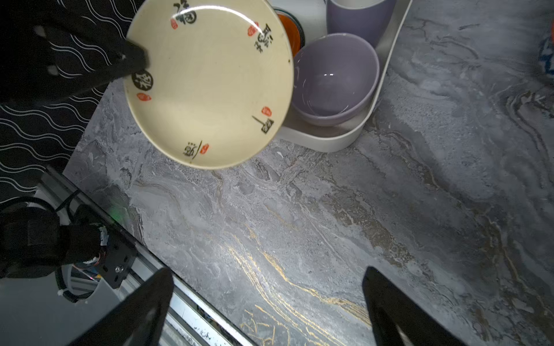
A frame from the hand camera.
Tell me the end-effector-frame translation to the lavender mug. (in centimeters) Return JSON. Positive means right and up and forward.
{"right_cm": 11.5, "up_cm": 13.4, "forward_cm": 22.4}
How much more must the gripper move forward for its fingers to be level with the lavender bowl at (337, 63) (centimeters)? Return JSON.
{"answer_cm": 24.7}
Compared with the jaws, is the lavender bowl at (337, 63) on the left or the right? Return JSON.
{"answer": "right"}
Where does the cream plate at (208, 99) lie vertically with respect to the gripper's line of approach, according to the wrist camera (centimeters)? Return JSON. Count up as positive.
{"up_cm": 5.6}
Would the cream plate remain out ahead of the end effector after it moves 7.6 cm forward? Return JSON.
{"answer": true}
What lateral correction lines the TCP up with the cream plate (centimeters)? Return JSON. Use signs: + is right.
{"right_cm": -5.8}
